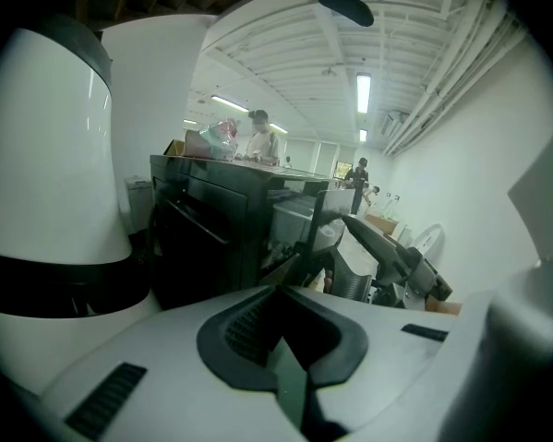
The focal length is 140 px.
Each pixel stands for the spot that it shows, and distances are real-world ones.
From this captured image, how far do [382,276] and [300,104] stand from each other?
171.08 inches

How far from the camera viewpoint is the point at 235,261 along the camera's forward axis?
18.8 cm

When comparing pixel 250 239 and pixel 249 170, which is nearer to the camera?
pixel 249 170

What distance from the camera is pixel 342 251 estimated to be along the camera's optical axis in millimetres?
2370

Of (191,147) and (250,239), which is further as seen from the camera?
(191,147)

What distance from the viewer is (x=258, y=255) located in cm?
16.3

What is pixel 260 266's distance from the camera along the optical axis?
0.172 meters

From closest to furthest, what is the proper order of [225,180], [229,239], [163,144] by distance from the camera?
[225,180]
[229,239]
[163,144]

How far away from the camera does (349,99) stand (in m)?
1.963

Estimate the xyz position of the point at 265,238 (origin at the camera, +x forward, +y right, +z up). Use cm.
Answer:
(16.2, -1.3, -2.1)

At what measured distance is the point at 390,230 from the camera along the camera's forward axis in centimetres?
225.0

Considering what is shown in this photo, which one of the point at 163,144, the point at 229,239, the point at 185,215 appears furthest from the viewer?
the point at 163,144

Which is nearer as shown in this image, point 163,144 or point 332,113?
point 163,144

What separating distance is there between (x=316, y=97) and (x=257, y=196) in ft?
12.396

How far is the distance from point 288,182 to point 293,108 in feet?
14.745

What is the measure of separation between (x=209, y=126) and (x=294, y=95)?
3599 millimetres

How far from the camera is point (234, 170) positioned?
0.492ft

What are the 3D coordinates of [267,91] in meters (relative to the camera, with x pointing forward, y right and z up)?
(2.479, -0.205, 2.954)

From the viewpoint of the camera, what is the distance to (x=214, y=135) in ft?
1.099

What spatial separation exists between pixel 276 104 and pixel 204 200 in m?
4.416

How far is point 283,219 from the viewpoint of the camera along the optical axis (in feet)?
0.551

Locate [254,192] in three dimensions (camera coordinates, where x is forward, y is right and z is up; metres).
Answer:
(0.143, -0.023, 0.030)

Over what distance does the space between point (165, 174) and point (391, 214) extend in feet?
14.218
